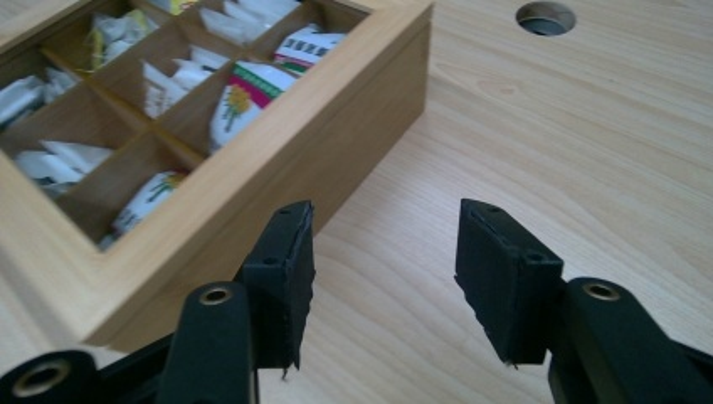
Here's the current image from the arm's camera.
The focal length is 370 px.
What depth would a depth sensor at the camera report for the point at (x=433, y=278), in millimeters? 214 millimetres.
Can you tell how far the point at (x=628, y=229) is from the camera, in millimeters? The camera is 216 millimetres from the point at (x=628, y=229).
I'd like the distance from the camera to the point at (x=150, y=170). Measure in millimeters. Its depth is about 204 millimetres.
